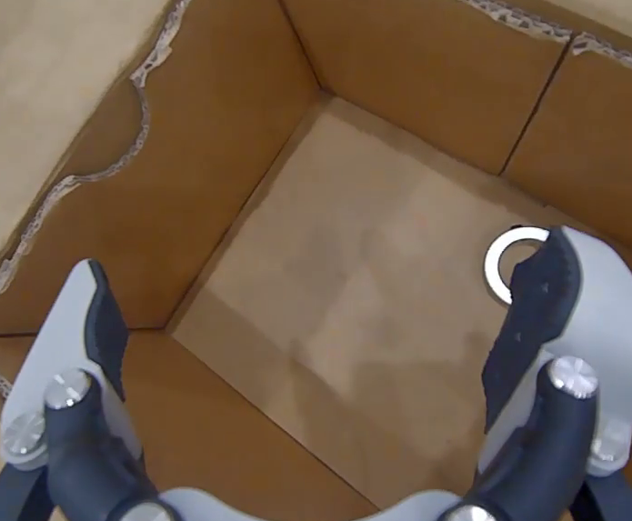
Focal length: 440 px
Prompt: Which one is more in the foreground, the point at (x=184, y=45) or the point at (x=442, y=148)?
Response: The point at (x=184, y=45)

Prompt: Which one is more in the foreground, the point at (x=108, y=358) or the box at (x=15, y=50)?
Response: The point at (x=108, y=358)

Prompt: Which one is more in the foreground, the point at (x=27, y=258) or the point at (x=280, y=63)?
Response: The point at (x=27, y=258)

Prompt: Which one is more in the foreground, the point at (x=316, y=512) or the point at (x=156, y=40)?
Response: The point at (x=156, y=40)

